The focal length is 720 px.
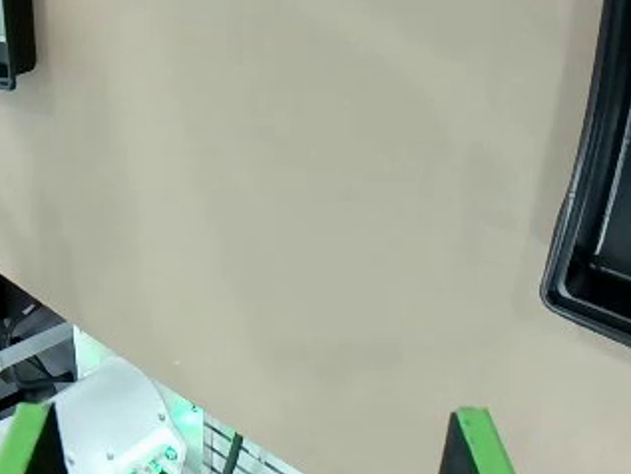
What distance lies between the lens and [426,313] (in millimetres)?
363

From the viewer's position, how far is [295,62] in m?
0.37

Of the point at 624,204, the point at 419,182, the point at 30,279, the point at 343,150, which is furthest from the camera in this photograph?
the point at 30,279

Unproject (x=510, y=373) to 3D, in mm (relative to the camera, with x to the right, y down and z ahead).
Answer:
(97, 67, 341)

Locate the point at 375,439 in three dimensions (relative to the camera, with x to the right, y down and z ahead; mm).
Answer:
(37, 119, 411)

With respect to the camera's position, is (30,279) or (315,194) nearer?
(315,194)

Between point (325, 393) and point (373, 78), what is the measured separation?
19.3 cm

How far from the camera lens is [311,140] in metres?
0.38

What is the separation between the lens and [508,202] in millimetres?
317

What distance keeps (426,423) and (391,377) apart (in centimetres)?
3.3

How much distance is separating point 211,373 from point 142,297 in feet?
0.26

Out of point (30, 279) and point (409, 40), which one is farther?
point (30, 279)

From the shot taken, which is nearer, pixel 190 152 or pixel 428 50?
pixel 428 50

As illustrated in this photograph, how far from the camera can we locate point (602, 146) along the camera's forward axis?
0.837 feet

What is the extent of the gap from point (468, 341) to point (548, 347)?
0.143 feet

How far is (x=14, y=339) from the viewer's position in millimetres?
2268

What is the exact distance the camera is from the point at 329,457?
44.1 cm

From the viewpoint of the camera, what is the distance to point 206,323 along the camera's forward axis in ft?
1.57

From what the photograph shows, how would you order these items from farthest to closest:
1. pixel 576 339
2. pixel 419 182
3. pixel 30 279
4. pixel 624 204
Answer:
1. pixel 30 279
2. pixel 419 182
3. pixel 576 339
4. pixel 624 204

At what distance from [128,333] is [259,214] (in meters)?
0.19

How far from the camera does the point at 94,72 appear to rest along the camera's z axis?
476 millimetres

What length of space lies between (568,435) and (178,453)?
21.43 inches

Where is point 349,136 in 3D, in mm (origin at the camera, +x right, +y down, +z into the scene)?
(18, -51, 361)
